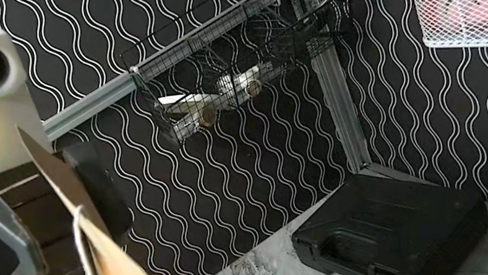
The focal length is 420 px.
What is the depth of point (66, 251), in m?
0.236
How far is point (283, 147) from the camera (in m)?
0.908
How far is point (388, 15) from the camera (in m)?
0.689
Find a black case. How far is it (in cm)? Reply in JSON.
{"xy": [393, 233], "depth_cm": 61.2}
